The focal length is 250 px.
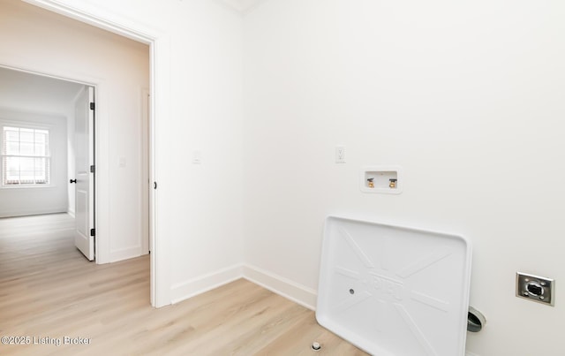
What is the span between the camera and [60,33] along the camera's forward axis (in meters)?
2.68

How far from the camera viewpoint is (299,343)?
1.54 meters

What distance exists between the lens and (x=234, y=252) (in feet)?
8.14

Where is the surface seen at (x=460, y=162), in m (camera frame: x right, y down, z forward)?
(0.93, -0.08, 1.31)

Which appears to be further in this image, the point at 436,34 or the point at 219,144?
the point at 219,144

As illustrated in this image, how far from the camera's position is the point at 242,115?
2.52m

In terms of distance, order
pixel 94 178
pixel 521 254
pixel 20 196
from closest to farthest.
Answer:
pixel 521 254
pixel 94 178
pixel 20 196

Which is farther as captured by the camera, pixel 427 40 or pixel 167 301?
pixel 167 301

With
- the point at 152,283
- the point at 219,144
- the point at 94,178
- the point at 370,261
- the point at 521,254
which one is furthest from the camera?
the point at 94,178

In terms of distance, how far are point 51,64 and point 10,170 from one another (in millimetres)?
5345

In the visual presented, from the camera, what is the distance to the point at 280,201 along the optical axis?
2.19 metres

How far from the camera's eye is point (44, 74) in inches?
103

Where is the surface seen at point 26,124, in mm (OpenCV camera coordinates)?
(-6184, -1277, 6035)

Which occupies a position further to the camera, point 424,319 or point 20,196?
point 20,196

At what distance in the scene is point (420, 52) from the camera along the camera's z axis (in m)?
1.43

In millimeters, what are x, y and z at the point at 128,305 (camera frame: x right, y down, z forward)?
(-1216, 1004, 1976)

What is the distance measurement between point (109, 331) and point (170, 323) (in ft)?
1.21

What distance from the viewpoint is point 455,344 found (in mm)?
1238

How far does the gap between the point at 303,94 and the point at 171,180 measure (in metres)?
1.26

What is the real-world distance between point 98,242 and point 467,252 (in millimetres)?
3484

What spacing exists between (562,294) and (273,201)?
1766 mm

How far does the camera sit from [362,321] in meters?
1.59

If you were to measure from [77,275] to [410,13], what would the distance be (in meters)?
3.63
